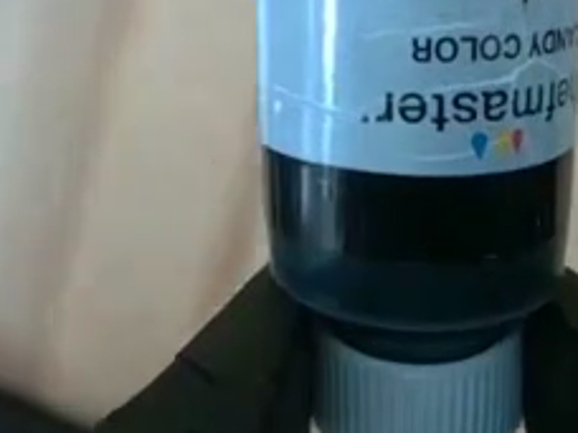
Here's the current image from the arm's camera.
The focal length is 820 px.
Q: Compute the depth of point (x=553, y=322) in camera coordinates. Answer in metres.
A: The depth is 0.085 metres.
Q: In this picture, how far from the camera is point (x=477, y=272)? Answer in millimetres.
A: Somewhere near 79 millimetres.
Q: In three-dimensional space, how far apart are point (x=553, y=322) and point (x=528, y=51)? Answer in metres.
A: Around 0.030 metres.
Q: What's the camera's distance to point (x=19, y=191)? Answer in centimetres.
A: That's 30.9 centimetres.
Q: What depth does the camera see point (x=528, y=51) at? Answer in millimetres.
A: Maybe 73 millimetres.
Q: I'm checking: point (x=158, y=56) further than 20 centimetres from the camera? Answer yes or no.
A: yes
